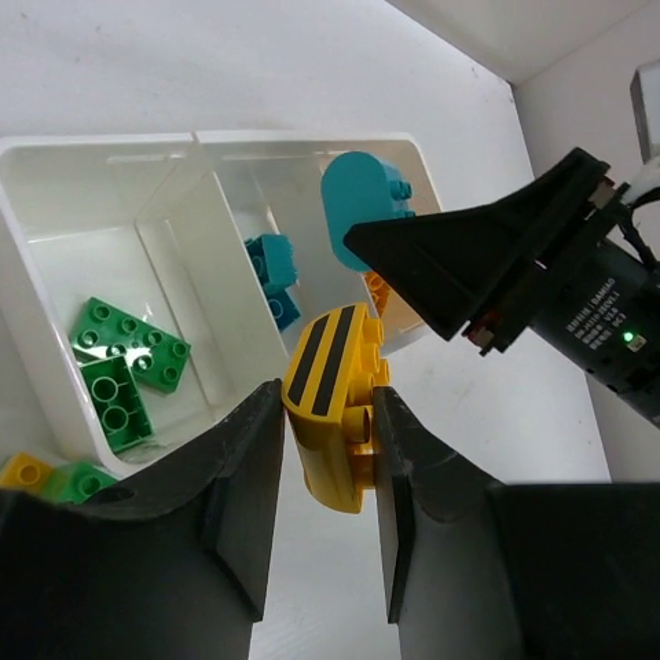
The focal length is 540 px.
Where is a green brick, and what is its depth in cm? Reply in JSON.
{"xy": [105, 330], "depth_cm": 29.3}
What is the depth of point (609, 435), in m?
0.761
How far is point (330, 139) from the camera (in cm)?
34.3
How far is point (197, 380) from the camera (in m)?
0.335
